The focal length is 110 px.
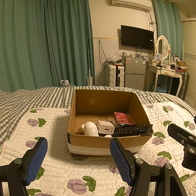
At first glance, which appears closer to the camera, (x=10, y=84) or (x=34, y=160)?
(x=34, y=160)

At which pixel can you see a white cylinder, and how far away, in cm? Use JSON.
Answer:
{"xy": [91, 128], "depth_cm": 31.4}

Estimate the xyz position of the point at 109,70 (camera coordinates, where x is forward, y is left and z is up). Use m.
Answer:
(1.844, -0.202, 0.480)

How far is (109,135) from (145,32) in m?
2.358

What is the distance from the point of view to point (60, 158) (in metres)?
0.248

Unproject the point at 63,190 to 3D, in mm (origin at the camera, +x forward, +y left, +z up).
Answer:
(166, 65, -202)

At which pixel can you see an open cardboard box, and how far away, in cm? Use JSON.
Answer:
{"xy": [105, 143], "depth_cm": 23.8}

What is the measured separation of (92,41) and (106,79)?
825 mm

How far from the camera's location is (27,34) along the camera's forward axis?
1.178 m

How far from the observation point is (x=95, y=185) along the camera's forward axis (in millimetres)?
203

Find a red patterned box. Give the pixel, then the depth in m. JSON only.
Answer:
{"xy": [124, 118], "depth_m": 0.363}

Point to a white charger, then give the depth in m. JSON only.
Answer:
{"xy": [105, 126], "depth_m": 0.325}

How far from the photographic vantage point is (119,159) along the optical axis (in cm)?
8.6

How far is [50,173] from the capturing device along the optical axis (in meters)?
0.195

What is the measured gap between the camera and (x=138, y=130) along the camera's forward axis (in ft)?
0.870

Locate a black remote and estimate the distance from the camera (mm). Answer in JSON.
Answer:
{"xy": [133, 130], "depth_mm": 279}

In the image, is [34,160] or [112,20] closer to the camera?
[34,160]

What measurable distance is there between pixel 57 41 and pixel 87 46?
0.639 meters

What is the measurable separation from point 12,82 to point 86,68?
1.526m

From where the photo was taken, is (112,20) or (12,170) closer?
(12,170)

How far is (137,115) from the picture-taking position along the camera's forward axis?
354 millimetres

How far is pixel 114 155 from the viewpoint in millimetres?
95
